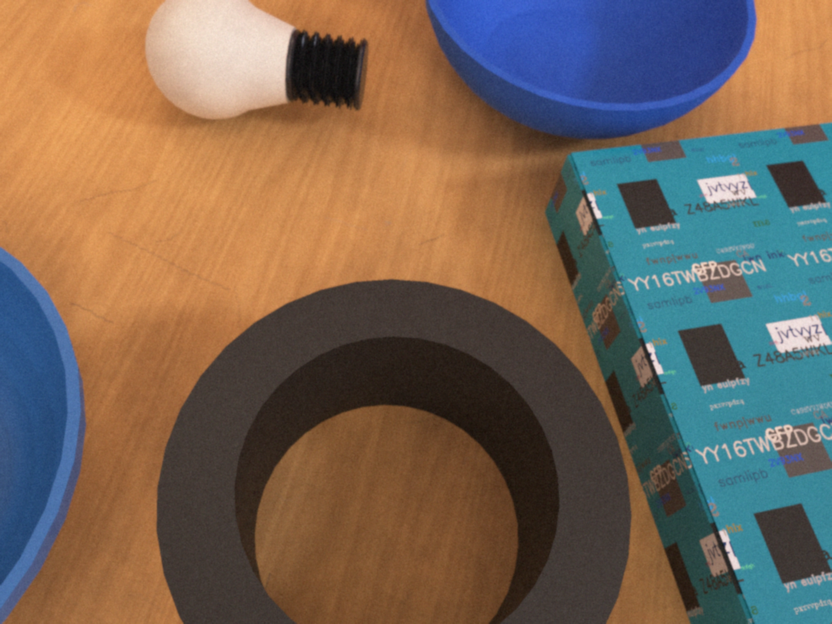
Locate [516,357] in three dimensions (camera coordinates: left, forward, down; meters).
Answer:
(-0.026, 0.197, 0.012)

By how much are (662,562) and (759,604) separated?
0.038 metres

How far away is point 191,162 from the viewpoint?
27.7 centimetres

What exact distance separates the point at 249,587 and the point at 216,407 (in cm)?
4.3

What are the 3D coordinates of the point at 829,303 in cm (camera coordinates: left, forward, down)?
(-12.5, 23.2, -0.3)

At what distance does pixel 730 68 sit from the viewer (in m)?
0.262

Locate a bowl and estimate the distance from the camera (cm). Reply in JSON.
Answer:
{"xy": [594, 58], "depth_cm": 31.5}

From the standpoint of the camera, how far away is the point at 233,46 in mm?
254

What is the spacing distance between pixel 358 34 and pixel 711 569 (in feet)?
0.781

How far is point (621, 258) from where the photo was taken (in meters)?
0.233

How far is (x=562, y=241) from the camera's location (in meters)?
0.268

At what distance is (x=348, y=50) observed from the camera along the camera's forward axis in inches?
10.56

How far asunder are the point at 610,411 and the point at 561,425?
0.201ft

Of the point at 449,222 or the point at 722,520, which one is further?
the point at 449,222

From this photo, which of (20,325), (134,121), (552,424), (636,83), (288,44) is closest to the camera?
(552,424)

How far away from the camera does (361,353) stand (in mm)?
203

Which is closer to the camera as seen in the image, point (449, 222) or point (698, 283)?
point (698, 283)

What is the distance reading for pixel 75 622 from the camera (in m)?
0.203
